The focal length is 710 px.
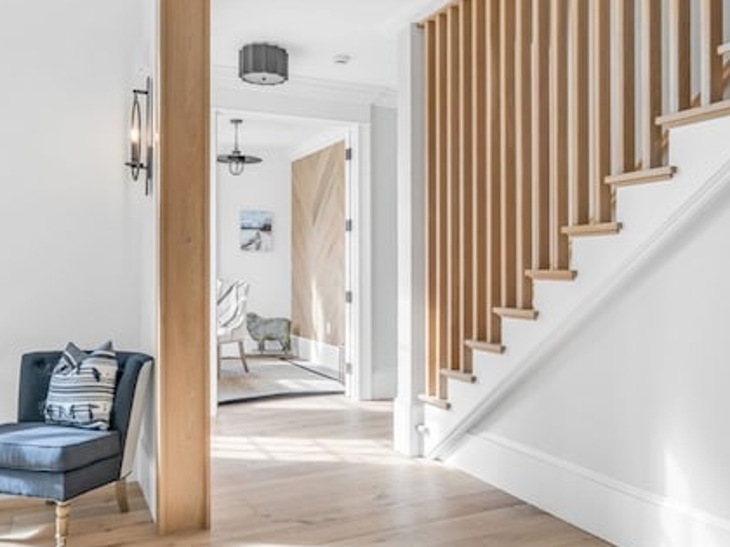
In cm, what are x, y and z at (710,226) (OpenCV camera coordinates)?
(117, -16, 242)

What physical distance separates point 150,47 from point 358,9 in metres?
1.39

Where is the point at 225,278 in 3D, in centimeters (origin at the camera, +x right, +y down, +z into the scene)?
(-170, 6, 859)

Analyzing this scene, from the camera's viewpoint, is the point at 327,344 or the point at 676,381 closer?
the point at 676,381

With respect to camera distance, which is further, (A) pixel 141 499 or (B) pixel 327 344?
(B) pixel 327 344

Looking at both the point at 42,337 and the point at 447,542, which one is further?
the point at 42,337

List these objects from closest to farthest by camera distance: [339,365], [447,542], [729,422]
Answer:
[729,422] < [447,542] < [339,365]

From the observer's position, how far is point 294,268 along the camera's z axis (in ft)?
29.0

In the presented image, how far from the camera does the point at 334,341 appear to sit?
7.61m

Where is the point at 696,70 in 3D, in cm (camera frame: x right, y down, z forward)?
(128, -79, 276)

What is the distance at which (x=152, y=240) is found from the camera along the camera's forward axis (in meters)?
3.11

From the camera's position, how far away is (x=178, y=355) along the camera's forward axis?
283 cm

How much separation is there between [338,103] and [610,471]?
3.73 meters

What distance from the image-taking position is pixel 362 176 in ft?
18.9

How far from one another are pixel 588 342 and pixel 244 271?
6.27m

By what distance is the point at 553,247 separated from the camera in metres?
3.14

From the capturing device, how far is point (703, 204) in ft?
7.57

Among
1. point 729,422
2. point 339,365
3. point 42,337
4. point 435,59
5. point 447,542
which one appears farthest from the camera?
point 339,365

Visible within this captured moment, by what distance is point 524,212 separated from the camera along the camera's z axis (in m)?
3.33

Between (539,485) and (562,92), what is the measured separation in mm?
1765

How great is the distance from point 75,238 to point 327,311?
449 centimetres

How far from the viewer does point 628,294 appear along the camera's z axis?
277 centimetres

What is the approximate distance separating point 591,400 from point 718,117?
129 centimetres
